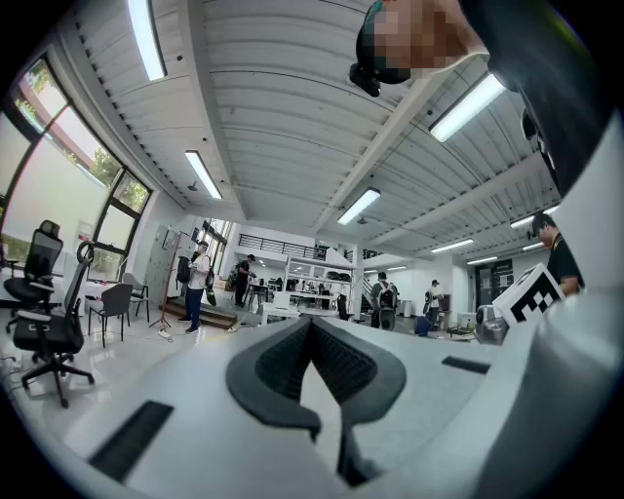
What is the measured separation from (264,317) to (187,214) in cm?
400.7

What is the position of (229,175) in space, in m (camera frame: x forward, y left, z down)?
(2.248, 1.420, -1.244)

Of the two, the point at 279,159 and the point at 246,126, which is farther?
the point at 279,159

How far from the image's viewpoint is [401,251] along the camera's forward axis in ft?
16.12

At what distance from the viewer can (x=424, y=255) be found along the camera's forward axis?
504.2 cm

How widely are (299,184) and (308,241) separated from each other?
3.55 meters

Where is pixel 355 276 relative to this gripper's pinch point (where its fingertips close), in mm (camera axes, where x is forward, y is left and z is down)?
(4107, -1325, 834)

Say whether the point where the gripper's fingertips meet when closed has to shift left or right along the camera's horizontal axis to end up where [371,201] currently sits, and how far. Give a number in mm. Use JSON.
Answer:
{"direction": "right", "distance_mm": 931}

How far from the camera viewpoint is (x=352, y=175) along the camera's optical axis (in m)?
2.02

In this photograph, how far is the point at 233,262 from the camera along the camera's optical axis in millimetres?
5530

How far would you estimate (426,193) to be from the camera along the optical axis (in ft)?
7.11

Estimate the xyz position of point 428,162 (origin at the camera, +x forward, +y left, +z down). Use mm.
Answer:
(1570, -1660, -1190)

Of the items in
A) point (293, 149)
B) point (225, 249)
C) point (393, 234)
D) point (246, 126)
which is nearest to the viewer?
point (246, 126)

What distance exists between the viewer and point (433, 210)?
2551mm

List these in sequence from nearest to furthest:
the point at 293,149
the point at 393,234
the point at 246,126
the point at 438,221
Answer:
1. the point at 246,126
2. the point at 293,149
3. the point at 438,221
4. the point at 393,234

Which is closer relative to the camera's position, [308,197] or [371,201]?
[371,201]

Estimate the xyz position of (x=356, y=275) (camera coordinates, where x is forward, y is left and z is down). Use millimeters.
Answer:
(4226, -1365, 860)

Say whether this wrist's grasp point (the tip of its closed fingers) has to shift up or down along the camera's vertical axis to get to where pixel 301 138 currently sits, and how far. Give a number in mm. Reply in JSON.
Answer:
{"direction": "up", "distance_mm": 1445}

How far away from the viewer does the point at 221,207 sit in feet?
12.43

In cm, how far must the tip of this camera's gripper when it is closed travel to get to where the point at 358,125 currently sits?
198.2

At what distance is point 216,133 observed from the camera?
142.4cm

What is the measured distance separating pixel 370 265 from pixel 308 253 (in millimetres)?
2731

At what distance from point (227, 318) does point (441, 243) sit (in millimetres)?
6674

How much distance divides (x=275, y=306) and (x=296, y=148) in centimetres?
255.3

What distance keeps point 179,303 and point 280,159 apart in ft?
13.05

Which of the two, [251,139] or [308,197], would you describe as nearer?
[251,139]

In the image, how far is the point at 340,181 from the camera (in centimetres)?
235.9
